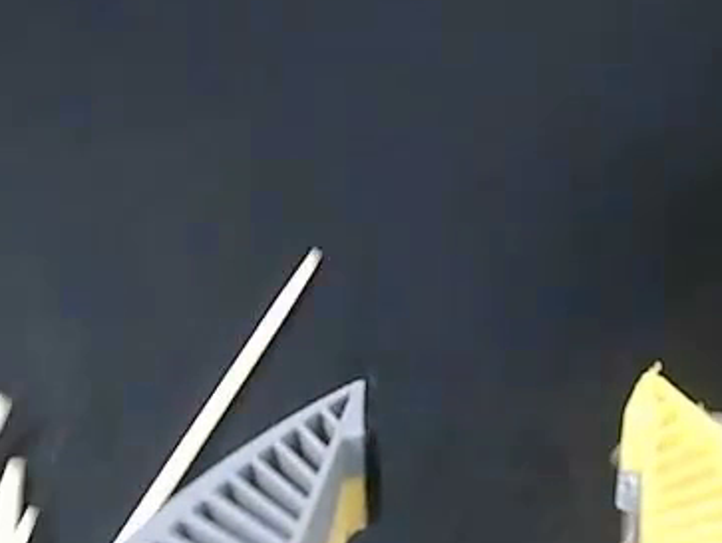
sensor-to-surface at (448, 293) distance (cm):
29.8
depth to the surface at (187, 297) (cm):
30.8
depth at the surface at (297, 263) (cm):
30.7
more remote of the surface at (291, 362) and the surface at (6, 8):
surface at (6, 8)
